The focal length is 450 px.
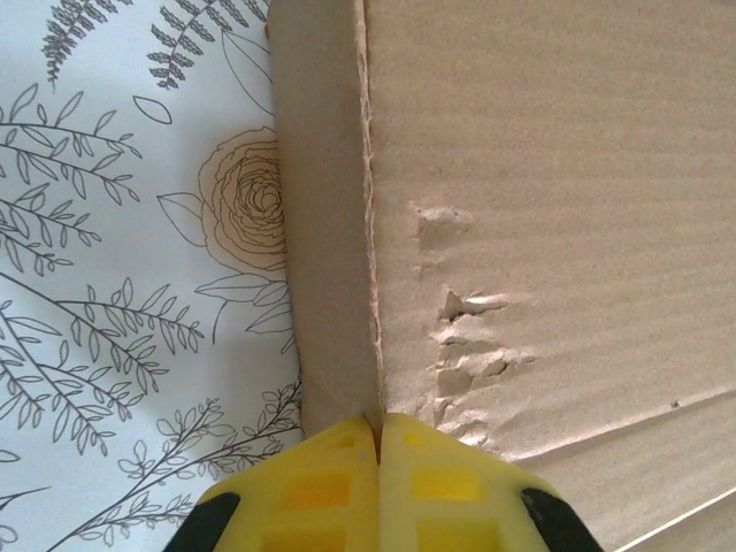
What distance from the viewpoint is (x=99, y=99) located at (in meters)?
0.102

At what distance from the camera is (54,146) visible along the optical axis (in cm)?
9.8

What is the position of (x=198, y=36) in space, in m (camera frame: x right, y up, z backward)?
(-0.044, 0.061, -0.112)

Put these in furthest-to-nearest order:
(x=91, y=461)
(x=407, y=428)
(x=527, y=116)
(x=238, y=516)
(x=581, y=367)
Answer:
(x=581, y=367) > (x=527, y=116) > (x=91, y=461) > (x=407, y=428) > (x=238, y=516)

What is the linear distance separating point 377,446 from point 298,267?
5.9 cm

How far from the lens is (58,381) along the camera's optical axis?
0.101 metres

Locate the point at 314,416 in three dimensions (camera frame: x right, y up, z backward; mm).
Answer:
(-16, -39, -125)

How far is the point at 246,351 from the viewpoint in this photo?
0.406ft

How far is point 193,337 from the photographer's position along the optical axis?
4.57 inches

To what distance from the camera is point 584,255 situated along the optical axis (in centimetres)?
15.5

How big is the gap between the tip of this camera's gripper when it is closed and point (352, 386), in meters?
0.016

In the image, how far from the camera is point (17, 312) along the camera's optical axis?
96 mm

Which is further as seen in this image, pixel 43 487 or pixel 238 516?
pixel 43 487

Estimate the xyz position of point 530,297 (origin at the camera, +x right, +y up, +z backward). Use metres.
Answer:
(0.051, -0.007, -0.144)

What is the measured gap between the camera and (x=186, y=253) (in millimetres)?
114

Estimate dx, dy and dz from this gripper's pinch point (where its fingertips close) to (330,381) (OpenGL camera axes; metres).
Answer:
(-0.012, 0.008, -0.021)

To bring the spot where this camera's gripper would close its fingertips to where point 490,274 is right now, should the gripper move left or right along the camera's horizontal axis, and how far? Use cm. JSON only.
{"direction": "right", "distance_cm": 3.4}

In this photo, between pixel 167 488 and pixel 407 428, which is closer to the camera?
pixel 407 428

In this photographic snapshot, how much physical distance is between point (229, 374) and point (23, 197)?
0.063 metres

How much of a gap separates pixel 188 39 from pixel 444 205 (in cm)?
7.8

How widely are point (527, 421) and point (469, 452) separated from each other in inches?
3.41

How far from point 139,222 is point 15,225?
0.079 feet

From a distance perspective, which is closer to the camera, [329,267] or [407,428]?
[407,428]

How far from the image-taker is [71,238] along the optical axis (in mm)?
101

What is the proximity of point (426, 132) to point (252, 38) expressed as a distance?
5.3 cm

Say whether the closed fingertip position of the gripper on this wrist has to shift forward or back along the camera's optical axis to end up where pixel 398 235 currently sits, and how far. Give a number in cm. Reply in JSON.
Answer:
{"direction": "forward", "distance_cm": 2.0}

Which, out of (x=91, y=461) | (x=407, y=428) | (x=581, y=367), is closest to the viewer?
(x=407, y=428)
